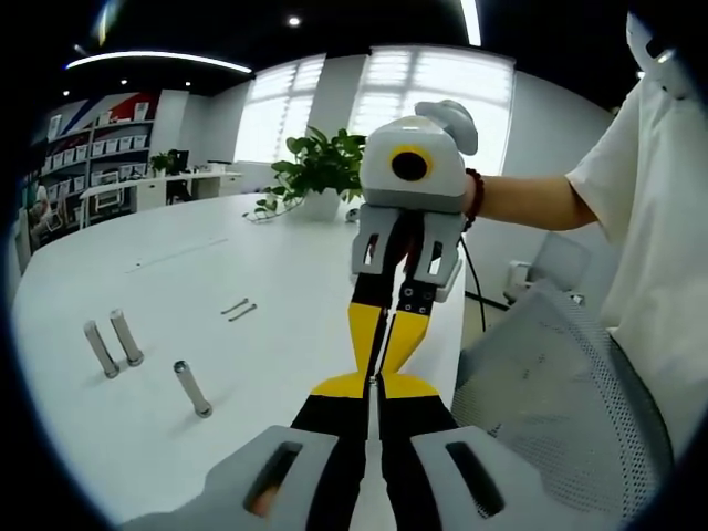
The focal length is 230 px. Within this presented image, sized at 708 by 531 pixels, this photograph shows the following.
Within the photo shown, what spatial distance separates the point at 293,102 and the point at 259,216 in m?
3.029

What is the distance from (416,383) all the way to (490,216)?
0.744 feet

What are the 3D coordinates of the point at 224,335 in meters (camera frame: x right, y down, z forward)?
(-0.181, 0.082, 0.241)

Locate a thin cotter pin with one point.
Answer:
[376, 389]

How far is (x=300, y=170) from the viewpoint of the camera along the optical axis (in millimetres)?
741

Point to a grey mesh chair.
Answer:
(553,387)

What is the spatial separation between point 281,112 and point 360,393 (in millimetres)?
3848

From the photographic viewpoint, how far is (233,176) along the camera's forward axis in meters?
2.648

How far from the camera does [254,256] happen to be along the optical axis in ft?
1.509

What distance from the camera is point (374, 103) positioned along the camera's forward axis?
7.238ft

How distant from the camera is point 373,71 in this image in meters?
2.077

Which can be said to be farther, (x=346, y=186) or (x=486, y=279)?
(x=486, y=279)

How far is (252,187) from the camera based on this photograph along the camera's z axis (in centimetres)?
323.1

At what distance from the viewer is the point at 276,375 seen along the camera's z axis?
0.700 ft

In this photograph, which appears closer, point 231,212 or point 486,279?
point 231,212

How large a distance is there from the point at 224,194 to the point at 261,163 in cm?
83.5

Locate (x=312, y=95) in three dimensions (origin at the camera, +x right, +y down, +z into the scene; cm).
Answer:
(-79.5, -240.0, 250.0)

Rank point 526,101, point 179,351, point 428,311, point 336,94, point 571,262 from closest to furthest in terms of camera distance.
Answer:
point 428,311
point 179,351
point 571,262
point 526,101
point 336,94

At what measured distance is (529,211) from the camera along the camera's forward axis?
23.4 cm
